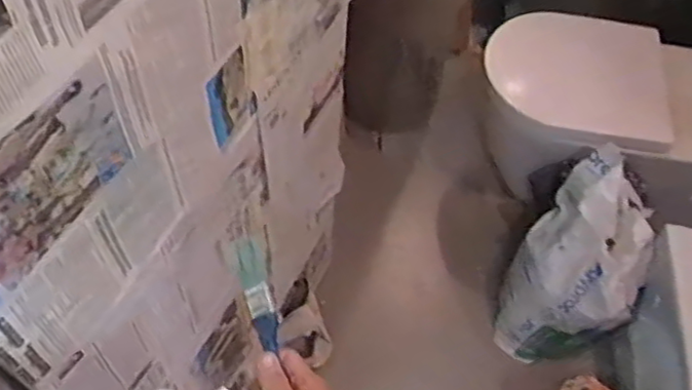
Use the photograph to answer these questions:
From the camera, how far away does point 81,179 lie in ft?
2.011

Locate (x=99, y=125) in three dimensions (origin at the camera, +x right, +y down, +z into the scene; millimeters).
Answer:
(-218, -61, 604)

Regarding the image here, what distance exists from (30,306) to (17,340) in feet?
0.107

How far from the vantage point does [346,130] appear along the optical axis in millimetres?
2038

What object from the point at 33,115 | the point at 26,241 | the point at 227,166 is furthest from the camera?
the point at 227,166

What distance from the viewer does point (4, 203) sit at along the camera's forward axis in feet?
1.750

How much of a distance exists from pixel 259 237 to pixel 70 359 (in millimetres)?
443

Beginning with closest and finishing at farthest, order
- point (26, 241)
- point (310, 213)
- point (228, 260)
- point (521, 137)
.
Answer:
point (26, 241), point (228, 260), point (310, 213), point (521, 137)

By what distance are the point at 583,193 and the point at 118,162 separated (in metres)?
1.019

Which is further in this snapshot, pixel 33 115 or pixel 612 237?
pixel 612 237

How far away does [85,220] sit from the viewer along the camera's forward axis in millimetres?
649

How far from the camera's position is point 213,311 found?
107.2 centimetres

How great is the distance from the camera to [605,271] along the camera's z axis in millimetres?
1409

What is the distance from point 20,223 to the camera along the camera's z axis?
0.562 metres

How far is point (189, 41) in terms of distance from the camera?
26.88 inches

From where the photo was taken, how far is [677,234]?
1.425 metres

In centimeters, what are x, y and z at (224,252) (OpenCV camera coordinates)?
(-18.0, 8.6, 100.9)

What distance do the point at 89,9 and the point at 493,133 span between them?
1.366 meters

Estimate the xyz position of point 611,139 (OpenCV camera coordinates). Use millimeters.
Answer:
(620, -131, 1597)

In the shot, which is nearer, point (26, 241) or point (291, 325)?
point (26, 241)

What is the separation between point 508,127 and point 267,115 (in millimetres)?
928

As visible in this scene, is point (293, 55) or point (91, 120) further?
point (293, 55)

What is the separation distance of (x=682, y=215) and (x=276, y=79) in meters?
1.298
